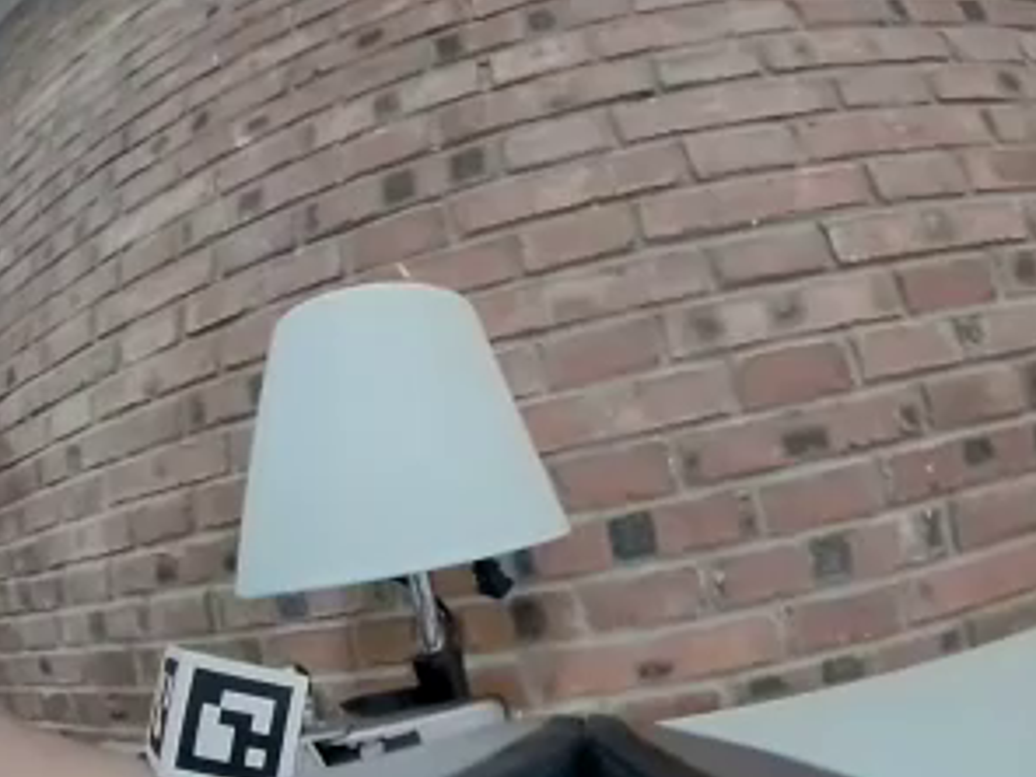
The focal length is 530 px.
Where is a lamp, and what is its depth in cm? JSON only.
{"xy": [397, 460], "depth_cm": 26.4}
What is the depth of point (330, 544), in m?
0.25
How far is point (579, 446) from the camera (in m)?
0.50
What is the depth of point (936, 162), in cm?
46.0
